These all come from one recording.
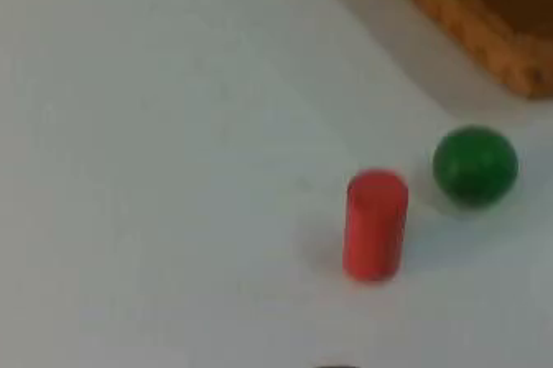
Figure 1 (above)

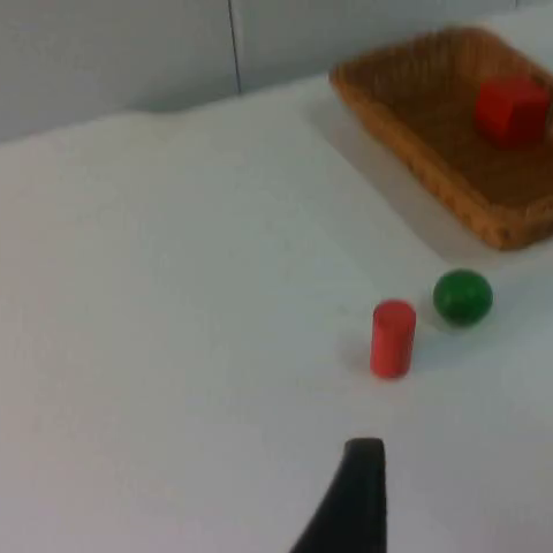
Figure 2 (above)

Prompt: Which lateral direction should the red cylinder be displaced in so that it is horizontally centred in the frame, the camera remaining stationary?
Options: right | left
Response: left

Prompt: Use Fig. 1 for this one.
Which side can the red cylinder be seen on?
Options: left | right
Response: right

